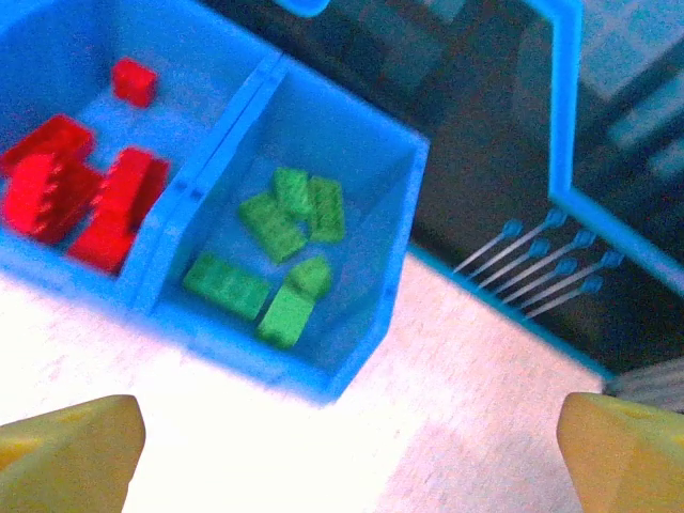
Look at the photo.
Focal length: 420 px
The depth at the surface at <553, 263> is 44.2 cm.
Looking through the camera, the green legos at <280, 251> is about 37.1 cm away.
Between the surface at <308, 353> and the surface at <83, 422>, the object deeper in the scene is the surface at <308, 353>.
The estimated distance from the surface at <553, 263> to the green legos at <280, 251> is 28.7 cm.
Along the camera's viewing axis, the surface at <308, 234> is 40.8 cm out.
From the surface at <483, 220> to the surface at <308, 353> it is 22.6 cm.
